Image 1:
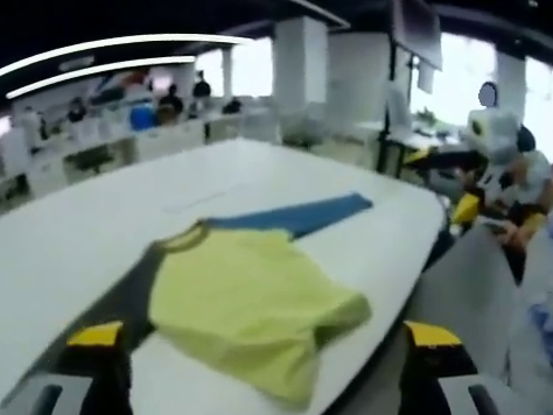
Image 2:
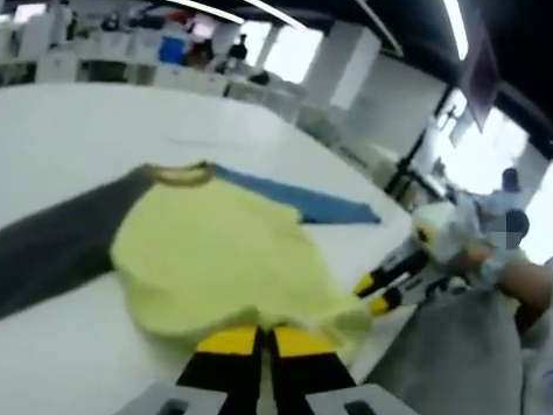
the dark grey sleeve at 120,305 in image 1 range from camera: 31.7 cm
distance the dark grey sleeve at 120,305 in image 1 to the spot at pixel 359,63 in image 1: 529.4 cm
